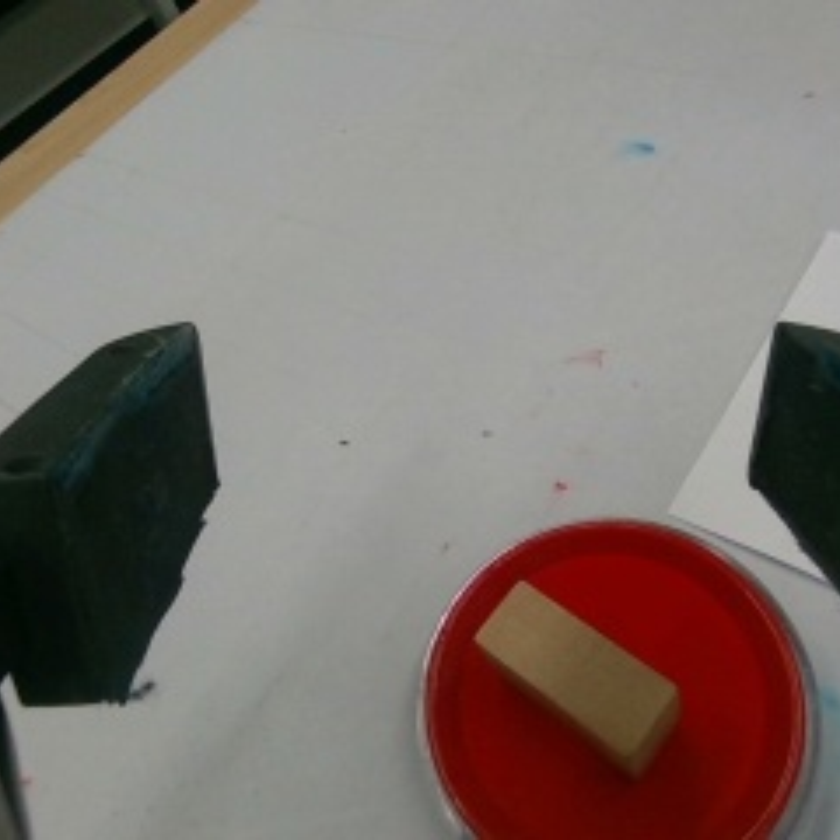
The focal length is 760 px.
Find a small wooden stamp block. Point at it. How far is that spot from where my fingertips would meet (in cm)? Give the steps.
Where the fingertips would meet: at (478, 387), depth ≈ 10.8 cm
Small wooden stamp block: at (579, 677), depth ≈ 13.4 cm
Ahead = object depth - fingertip depth = 13.4 - 10.8 = 2.6 cm
Right of the fingertips ≈ 1.9 cm
Down from the fingertips ≈ 5.0 cm
Total distance = √(ahead² + right² + down²) = √(2.6² + 1.9² + 5.0²) = 5.9 cm
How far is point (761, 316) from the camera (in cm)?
21.4
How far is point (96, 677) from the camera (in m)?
0.075
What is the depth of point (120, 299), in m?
0.298
